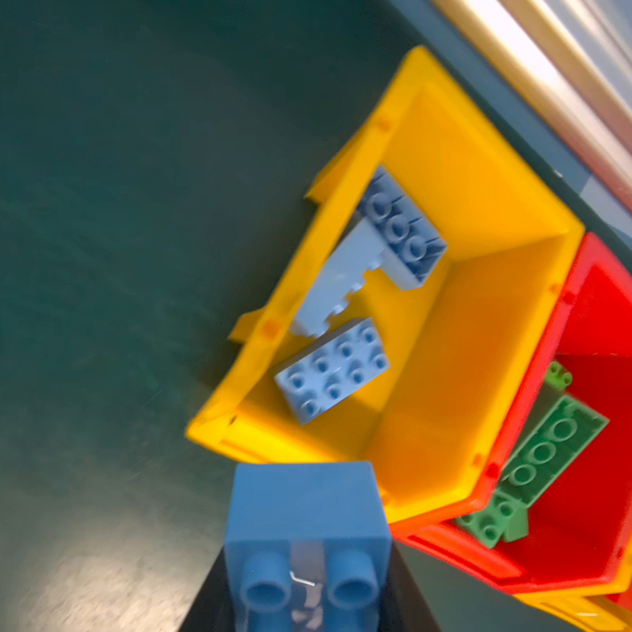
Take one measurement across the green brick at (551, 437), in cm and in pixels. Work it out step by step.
Actual span ≈ 6.2 cm
Edge pixels: (503, 490), (583, 404)
Span in the image = √((583 - 503)² + (490 - 404)²) = 117 px
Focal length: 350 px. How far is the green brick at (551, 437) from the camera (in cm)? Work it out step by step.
Distance from the camera = focal length · actual span / span in the image = 350 · 6.2 / 117 = 18.5 cm
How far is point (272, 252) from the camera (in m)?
0.209
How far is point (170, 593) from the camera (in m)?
0.202
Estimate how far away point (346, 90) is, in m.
0.218
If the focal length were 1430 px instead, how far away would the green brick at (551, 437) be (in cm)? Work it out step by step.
Distance from the camera = focal length · actual span / span in the image = 1430 · 6.2 / 117 = 75.8 cm
